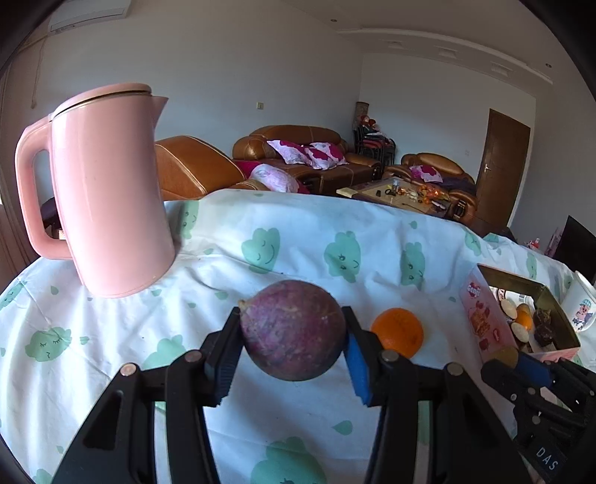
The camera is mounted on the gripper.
Input: In the camera's view, should the gripper head right or left to get from the purple fruit at [292, 325] to the pink kettle?
Output: left
Input: Would the lens need a longer focus distance for the pink kettle than for the purple fruit at [292, 325]?
Output: yes
Input: Turned a quarter turn clockwise, would the purple fruit at [292, 325] sit above the pink kettle in the picture?
Output: no
Input: With y growing downward, would a filter keeping objects whose y is smaller than the y of the pink kettle keep the purple fruit at [292, 325]?
Output: no
Input: Ranking the objects by how close they appear to the image's bottom edge, closest first, does the purple fruit at [292, 325] rank above the pink kettle?
Output: yes
